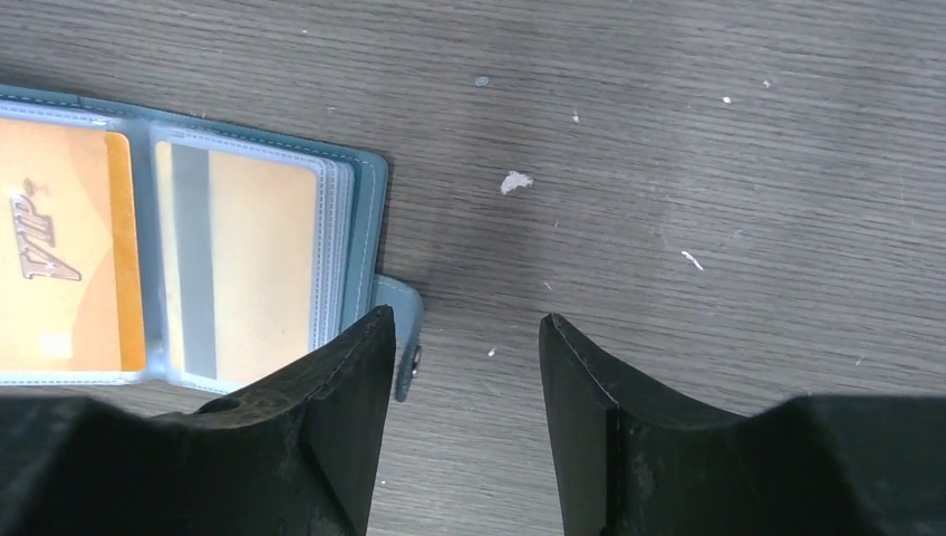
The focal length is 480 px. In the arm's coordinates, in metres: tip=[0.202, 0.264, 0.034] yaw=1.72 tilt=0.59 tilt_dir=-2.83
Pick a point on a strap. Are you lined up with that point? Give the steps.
Strap: at (392, 290)
Spot straight below the gripper: (474, 298)
Error right in the picture: about -0.029 m
Error up in the picture: about 0.002 m
Picture right, in the arm's axes = (cos(yaw), sin(yaw)) = (cos(1.72), sin(1.72)) = (-0.149, 0.989)
Picture up, in the arm's axes = (-sin(yaw), cos(yaw)) = (-0.989, -0.149)
Move = error right * picture right + error up * picture up = -0.029 * (-0.149, 0.989) + 0.002 * (-0.989, -0.149) = (0.002, -0.029) m
Target = tip + move = (0.202, 0.264) + (0.002, -0.029) = (0.204, 0.235) m
Length of the move = sqrt(0.002^2 + (-0.029)^2) = 0.029 m
Lined up (within 0.02 m)? 0.029 >= 0.02, so no
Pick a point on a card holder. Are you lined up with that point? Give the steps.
Card holder: at (192, 226)
Spot straight below the gripper: (474, 298)
Error right in the picture: about -0.092 m
Error up in the picture: about 0.027 m
Picture right, in the arm's axes = (cos(yaw), sin(yaw)) = (cos(1.72), sin(1.72)) = (-0.149, 0.989)
Picture up, in the arm's axes = (-sin(yaw), cos(yaw)) = (-0.989, -0.149)
Move = error right * picture right + error up * picture up = -0.092 * (-0.149, 0.989) + 0.027 * (-0.989, -0.149) = (-0.013, -0.095) m
Target = tip + move = (0.202, 0.264) + (-0.013, -0.095) = (0.189, 0.169) m
Length of the move = sqrt((-0.013)^2 + (-0.095)^2) = 0.096 m
Lined up (within 0.02 m)? 0.096 >= 0.02, so no
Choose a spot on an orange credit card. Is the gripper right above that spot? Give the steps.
Orange credit card: at (70, 281)
Spot straight below the gripper: (474, 298)
Error right in the picture: about -0.133 m
Error up in the picture: about 0.009 m
Picture right, in the arm's axes = (cos(yaw), sin(yaw)) = (cos(1.72), sin(1.72)) = (-0.149, 0.989)
Picture up, in the arm's axes = (-sin(yaw), cos(yaw)) = (-0.989, -0.149)
Move = error right * picture right + error up * picture up = -0.133 * (-0.149, 0.989) + 0.009 * (-0.989, -0.149) = (0.011, -0.133) m
Target = tip + move = (0.202, 0.264) + (0.011, -0.133) = (0.213, 0.131) m
Length of the move = sqrt(0.011^2 + (-0.133)^2) = 0.133 m
Lined up (within 0.02 m)? 0.133 >= 0.02, so no
